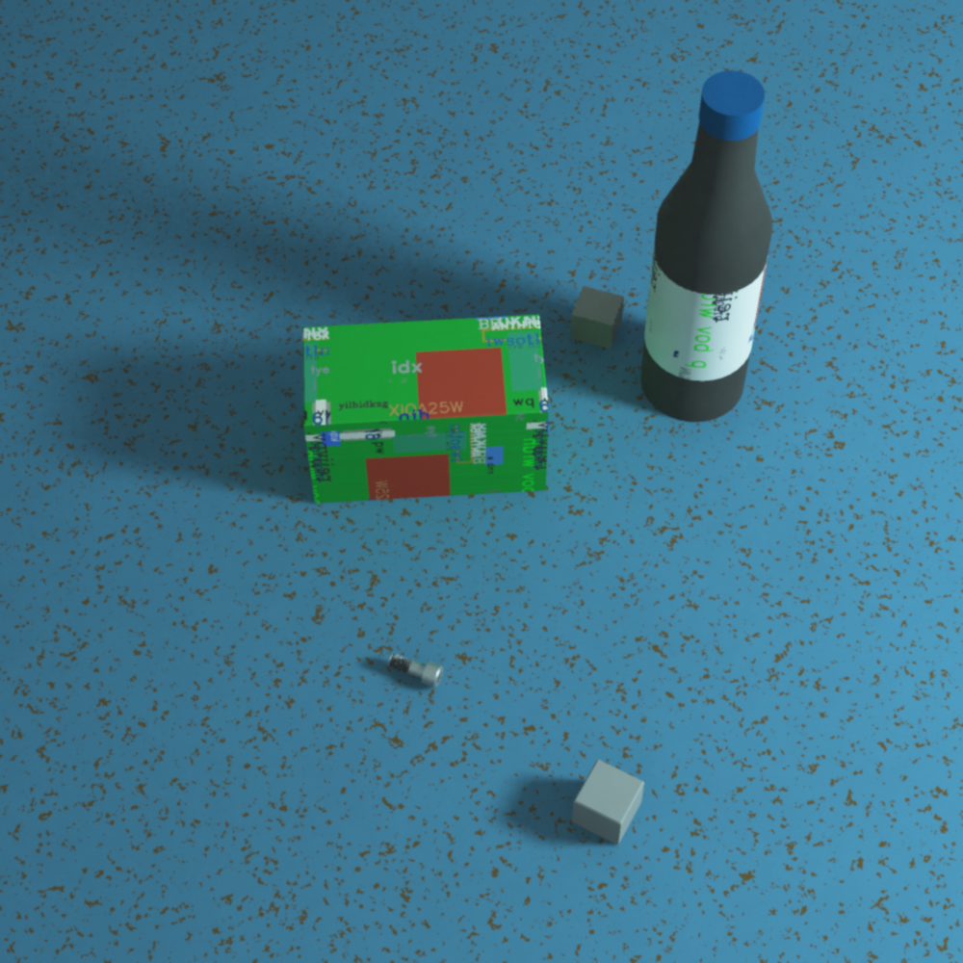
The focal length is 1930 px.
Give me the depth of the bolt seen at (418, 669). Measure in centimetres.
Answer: 100.3
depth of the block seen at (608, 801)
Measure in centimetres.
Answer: 94.4
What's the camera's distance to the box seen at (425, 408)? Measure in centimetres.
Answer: 101.2
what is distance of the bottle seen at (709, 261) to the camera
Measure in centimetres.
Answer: 98.3
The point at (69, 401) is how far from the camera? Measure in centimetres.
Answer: 111.1
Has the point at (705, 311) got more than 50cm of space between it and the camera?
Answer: yes
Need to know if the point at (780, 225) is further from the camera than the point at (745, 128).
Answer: yes
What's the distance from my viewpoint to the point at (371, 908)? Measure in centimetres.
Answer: 94.2
